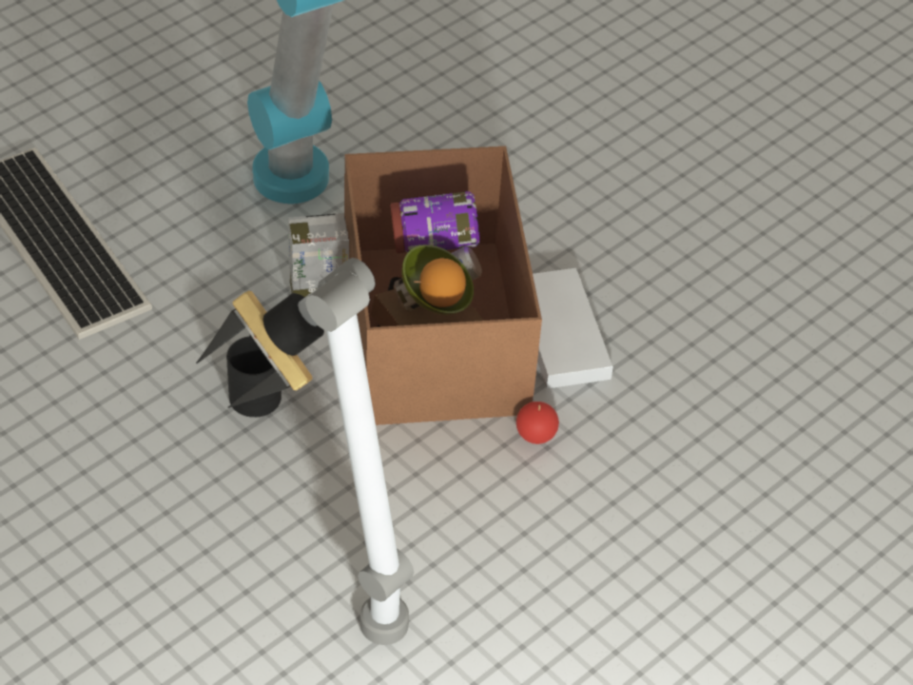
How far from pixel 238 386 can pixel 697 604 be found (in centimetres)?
76.6

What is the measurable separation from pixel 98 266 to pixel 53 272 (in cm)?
7.2

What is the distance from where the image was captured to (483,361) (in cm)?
301.9

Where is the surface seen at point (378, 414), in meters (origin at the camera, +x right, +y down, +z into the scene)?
(-0.121, 0.111, 3.082)

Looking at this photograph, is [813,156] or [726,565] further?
[813,156]

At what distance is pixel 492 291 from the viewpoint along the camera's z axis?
3.299 m

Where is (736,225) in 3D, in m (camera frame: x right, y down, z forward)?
(0.480, -0.201, 3.435)

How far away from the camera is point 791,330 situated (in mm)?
3275

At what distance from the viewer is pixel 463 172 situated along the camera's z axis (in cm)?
324.2

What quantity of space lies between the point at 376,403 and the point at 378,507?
433 millimetres

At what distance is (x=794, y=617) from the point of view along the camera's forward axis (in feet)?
9.502

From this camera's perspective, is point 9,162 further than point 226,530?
Yes

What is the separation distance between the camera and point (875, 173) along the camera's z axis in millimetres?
3538

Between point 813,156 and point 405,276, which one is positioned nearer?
point 405,276

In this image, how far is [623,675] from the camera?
281.7 cm

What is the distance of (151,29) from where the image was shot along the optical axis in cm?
371.1

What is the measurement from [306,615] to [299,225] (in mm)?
651
